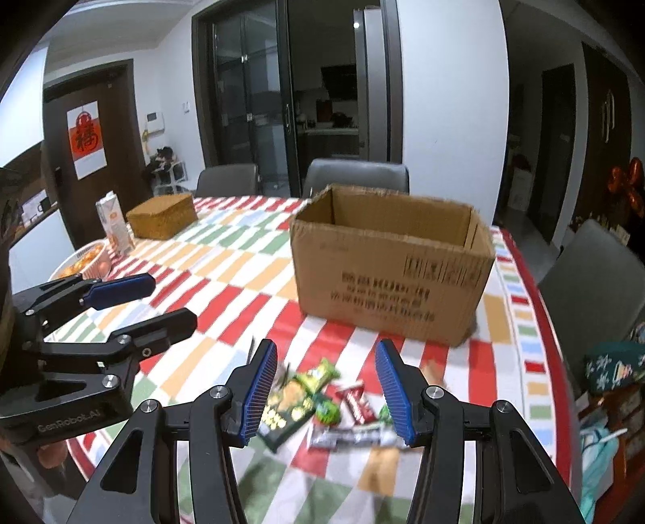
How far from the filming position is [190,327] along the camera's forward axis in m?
0.122

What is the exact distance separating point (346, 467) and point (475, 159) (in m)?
1.433

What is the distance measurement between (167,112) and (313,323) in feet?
7.918

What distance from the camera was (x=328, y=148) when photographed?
3200mm

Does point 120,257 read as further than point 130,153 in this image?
No

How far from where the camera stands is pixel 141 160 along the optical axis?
1582 mm

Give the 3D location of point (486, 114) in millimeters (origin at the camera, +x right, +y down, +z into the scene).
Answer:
(835, -849, 880)

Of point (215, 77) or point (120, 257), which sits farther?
point (215, 77)

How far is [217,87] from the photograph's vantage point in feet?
4.560

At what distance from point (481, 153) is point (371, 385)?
1.348m

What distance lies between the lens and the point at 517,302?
345 millimetres

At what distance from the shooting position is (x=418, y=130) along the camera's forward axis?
1098mm

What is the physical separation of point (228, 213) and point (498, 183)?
4.450ft

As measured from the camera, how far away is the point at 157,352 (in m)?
0.097

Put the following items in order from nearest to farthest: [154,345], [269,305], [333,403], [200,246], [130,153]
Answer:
[154,345] < [333,403] < [269,305] < [200,246] < [130,153]

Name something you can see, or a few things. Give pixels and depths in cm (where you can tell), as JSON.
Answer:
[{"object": "silver bar", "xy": [349, 435], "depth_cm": 20.8}, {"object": "juice carton", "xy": [114, 228]}]

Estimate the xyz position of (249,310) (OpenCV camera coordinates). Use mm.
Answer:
(-121, 51, 376)

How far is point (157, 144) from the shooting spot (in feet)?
5.476
